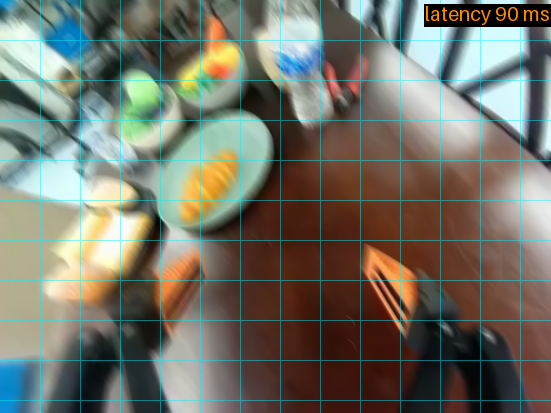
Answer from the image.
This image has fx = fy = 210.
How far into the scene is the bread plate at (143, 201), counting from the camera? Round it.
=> 17 inches
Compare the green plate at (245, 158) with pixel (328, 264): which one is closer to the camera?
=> pixel (328, 264)
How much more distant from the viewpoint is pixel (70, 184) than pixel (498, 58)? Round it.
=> 57 inches
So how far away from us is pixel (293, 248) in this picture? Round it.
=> 11 inches
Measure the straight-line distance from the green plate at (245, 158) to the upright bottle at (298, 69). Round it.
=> 6 inches
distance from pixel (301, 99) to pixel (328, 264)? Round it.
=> 10 inches
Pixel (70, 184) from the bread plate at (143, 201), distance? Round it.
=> 125 inches
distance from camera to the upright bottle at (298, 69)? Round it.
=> 10 inches
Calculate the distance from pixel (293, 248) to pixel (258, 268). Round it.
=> 2 inches
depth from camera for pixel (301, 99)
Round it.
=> 12 inches
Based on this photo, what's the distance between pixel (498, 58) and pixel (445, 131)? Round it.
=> 56 inches
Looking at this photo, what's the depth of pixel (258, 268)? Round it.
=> 11 inches
